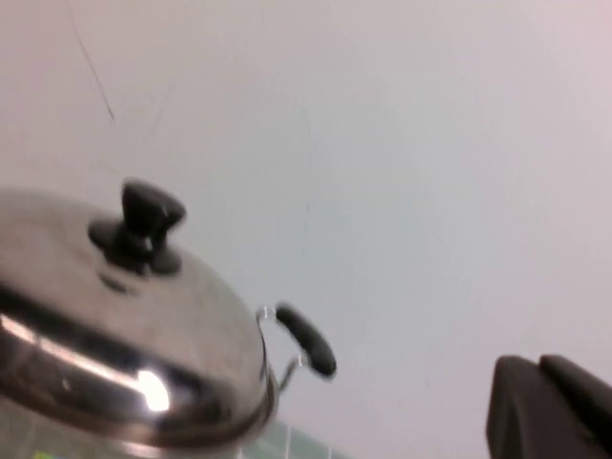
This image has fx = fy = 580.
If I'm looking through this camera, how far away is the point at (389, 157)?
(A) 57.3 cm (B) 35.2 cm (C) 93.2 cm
A
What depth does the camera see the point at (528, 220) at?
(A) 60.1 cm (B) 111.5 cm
A
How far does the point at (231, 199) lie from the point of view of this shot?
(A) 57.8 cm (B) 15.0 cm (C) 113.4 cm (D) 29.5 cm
A
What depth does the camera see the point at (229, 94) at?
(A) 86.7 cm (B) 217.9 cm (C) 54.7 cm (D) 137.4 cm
C
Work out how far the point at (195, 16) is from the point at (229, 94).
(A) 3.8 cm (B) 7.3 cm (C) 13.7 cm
B
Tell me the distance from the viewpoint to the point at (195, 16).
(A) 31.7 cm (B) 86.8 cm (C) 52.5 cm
C
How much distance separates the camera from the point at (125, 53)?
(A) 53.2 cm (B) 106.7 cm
A
